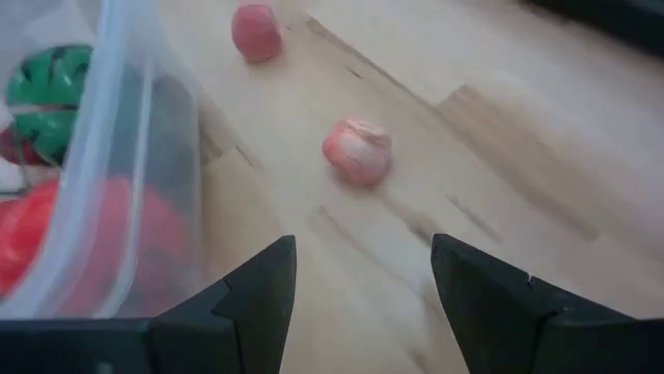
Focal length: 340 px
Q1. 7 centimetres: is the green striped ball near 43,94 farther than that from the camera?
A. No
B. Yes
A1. B

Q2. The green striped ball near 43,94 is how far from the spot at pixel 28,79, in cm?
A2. 1.1 centimetres

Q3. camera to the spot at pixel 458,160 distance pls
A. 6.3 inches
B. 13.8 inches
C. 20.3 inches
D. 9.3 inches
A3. A

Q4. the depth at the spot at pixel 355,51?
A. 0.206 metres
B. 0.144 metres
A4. A

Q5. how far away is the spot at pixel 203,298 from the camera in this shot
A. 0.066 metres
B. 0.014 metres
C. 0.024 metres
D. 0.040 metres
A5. A

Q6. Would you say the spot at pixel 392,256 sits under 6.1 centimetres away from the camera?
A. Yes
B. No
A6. B

